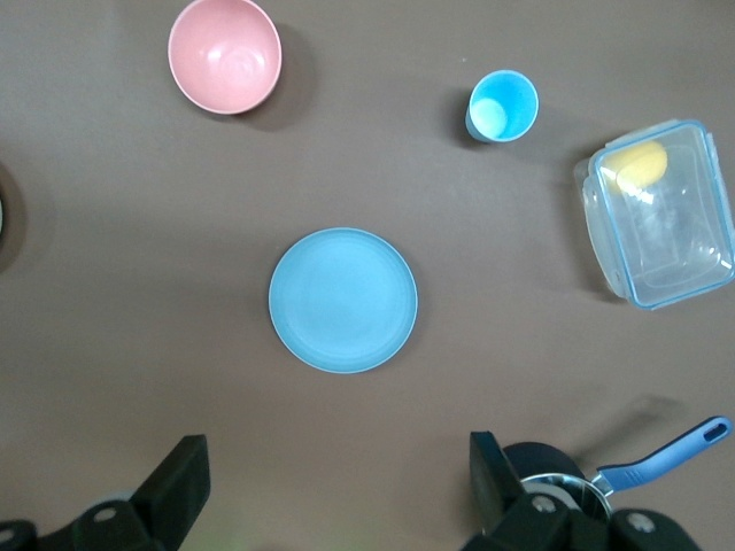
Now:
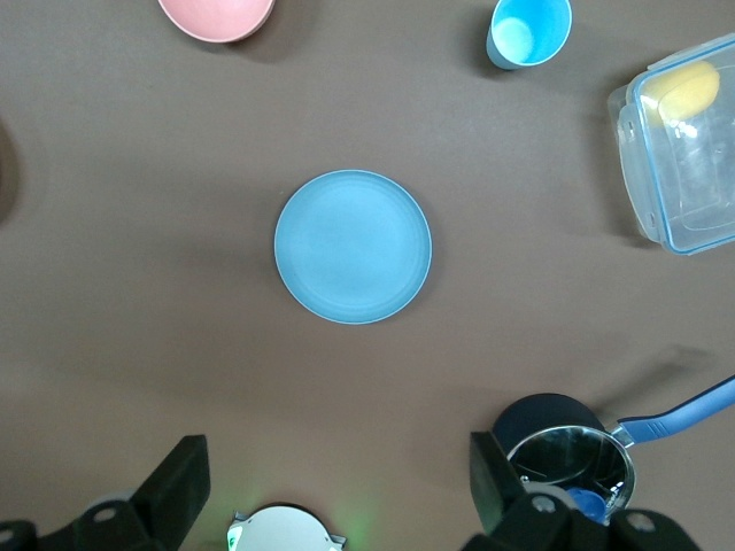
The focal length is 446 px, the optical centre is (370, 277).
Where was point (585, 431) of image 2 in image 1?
[565, 478]
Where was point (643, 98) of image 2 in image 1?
[603, 170]
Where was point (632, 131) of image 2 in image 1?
[595, 198]
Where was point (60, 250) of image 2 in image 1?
[59, 299]
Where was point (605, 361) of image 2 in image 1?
[583, 409]
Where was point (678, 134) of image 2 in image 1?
[635, 202]
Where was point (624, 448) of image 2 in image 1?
[604, 496]
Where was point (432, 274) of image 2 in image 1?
[418, 326]
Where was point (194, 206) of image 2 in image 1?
[193, 258]
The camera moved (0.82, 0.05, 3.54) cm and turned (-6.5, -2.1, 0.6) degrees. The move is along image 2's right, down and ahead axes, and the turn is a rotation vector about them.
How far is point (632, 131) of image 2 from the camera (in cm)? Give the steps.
Match in image 1: (595, 198)
Lens distortion: small
Without the rotation = (595, 198) rotated by (6.5, 2.1, -0.6) degrees = (621, 140)
Disparity in x = 621 - 632 = -11 px
Pixels from centre = 621 - 370 = 251 px
Depth = (focal length × move right - pixels from centre × move ahead) / disparity = (446 × 0.82 - 251 × 3.54) / (-11) = (365.72 - 888.54) / (-11) = -522.82 / (-11) = 47.5 cm
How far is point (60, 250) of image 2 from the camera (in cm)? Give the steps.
Match in image 1: (59, 299)
Lens distortion: small
Without the rotation = (59, 299) rotated by (6.5, 2.1, -0.6) degrees = (83, 252)
Disparity in x = 83 - 60 = 23 px
Pixels from centre = 83 - 370 = -287 px
Depth = (focal length × move right - pixels from centre × move ahead) / disparity = (446 × 0.82 - (-287) × 3.54) / 23 = (365.72 - (-1015.98)) / 23 = 1381.7 / 23 = 60.1 cm
